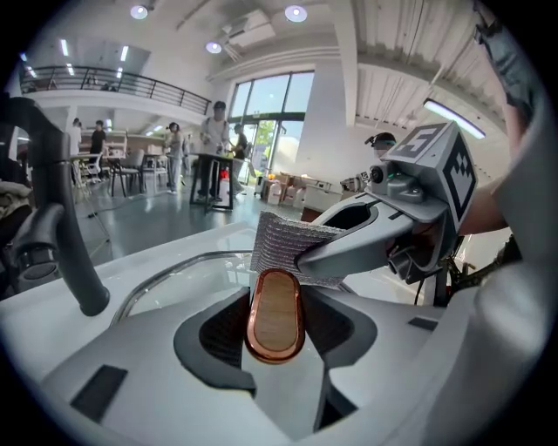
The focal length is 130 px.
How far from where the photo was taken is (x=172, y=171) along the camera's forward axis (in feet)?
7.51

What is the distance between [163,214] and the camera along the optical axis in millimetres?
1322

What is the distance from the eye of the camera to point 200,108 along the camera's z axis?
3.93 meters

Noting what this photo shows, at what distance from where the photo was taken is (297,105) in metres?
3.14

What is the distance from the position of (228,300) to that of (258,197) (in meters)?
3.21

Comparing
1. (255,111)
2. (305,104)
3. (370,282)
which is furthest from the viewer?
(255,111)

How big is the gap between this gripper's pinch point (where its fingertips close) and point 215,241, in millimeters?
194

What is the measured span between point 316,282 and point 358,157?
354.6cm

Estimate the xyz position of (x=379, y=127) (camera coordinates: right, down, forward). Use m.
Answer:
(2.474, -2.184, 2.286)

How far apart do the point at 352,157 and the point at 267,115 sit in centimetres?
296.2

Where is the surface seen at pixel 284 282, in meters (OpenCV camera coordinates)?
(0.007, 0.053, 0.101)

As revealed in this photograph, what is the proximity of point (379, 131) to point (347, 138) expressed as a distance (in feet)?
2.75

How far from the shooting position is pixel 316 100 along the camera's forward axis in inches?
107.97

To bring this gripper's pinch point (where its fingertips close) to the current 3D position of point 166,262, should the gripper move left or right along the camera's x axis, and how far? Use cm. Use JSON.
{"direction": "left", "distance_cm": 17.8}

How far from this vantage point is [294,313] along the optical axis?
91 millimetres

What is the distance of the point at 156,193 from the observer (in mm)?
1903

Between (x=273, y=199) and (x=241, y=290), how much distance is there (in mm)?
2805

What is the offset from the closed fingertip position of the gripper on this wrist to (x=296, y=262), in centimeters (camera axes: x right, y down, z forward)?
(1.0, -1.4, 0.3)

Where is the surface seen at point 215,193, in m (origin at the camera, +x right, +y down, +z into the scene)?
(-1.019, -0.411, 2.069)

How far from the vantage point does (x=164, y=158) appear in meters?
2.02

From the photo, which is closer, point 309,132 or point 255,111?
point 309,132

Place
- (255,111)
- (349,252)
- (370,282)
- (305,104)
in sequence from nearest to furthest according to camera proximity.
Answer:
(349,252) < (370,282) < (305,104) < (255,111)

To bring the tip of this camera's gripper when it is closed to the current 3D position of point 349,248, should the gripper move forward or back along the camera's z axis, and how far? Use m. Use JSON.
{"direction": "back", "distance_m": 0.024}

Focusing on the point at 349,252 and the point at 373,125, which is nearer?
the point at 349,252

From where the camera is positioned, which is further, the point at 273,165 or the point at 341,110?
the point at 273,165

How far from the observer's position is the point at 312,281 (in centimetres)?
12.9

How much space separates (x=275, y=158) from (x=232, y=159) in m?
2.54
